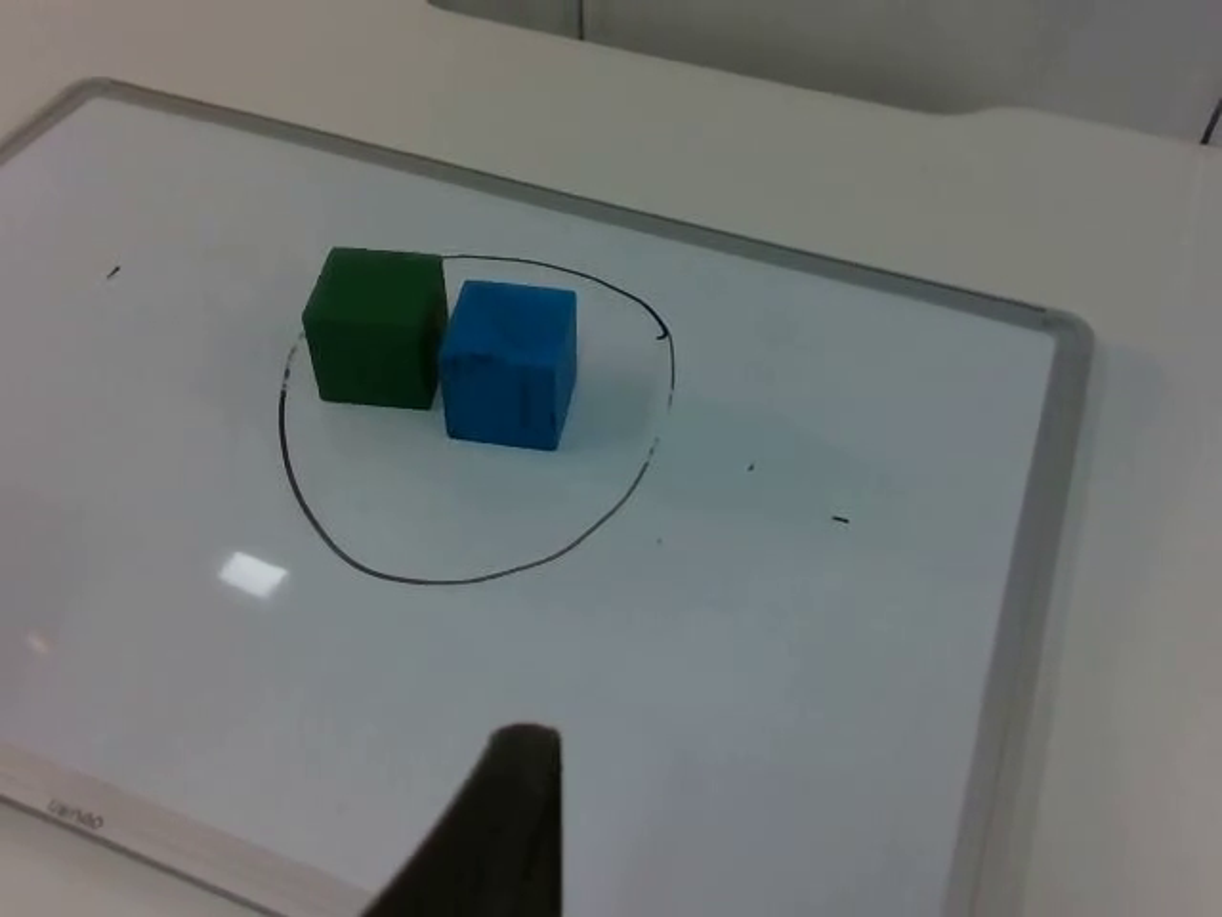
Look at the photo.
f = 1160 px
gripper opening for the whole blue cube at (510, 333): 5.9 centimetres.
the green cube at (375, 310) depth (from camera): 48.2 centimetres.
